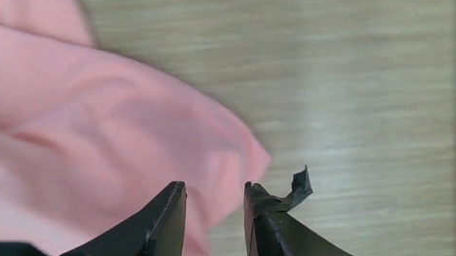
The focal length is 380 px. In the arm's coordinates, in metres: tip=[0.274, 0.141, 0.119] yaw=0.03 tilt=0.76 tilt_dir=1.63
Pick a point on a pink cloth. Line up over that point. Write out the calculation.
Pink cloth: at (46, 137)
Going straight down, the gripper lands at: (220, 156)
Gap right in the image ≈ -0.116 m
Gap up in the image ≈ 0.012 m
Image right, in the arm's axes = (cos(yaw), sin(yaw)) = (cos(0.03), sin(0.03)) = (1.000, 0.030)
Image up, in the arm's axes = (-sin(yaw), cos(yaw)) = (-0.030, 1.000)
Move = gap right * image right + gap up * image up = -0.116 * (1.000, 0.030) + 0.012 * (-0.030, 1.000) = (-0.116, 0.009) m
Target = tip + move = (0.274, 0.141) + (-0.116, 0.009) = (0.158, 0.150) m
Distance to move = sqrt((-0.116)^2 + 0.009^2) = 0.116 m
Lined up to begin with (within 0.02 m)? 0.116 >= 0.02, so no
